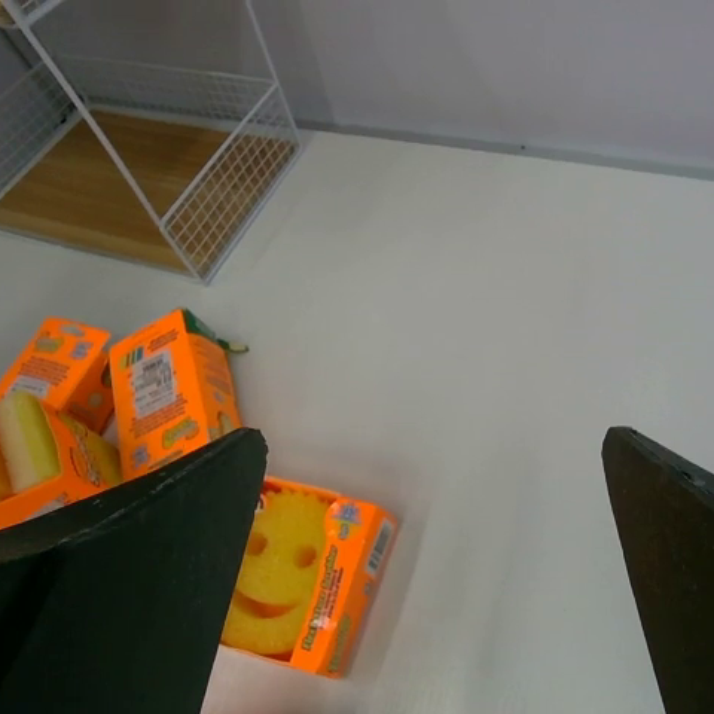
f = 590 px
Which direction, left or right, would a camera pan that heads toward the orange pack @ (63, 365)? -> left
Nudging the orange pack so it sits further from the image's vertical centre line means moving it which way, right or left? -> left
